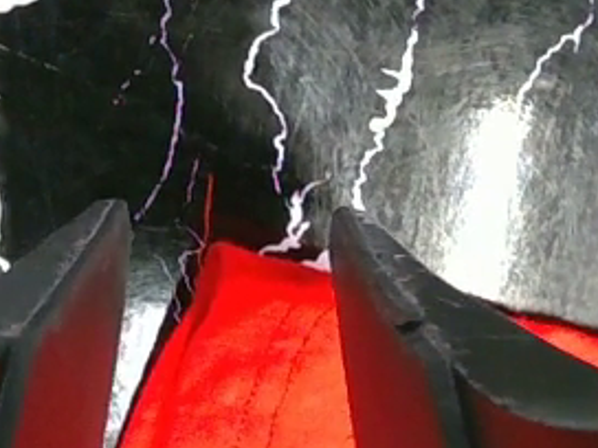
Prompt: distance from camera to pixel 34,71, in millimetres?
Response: 139mm.

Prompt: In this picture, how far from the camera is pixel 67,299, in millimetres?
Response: 102mm.

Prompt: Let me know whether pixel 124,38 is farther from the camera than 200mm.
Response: No.

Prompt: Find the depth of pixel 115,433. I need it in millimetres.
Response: 168mm.

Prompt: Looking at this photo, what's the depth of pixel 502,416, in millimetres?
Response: 66mm.

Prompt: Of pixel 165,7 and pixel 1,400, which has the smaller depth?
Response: Pixel 1,400.

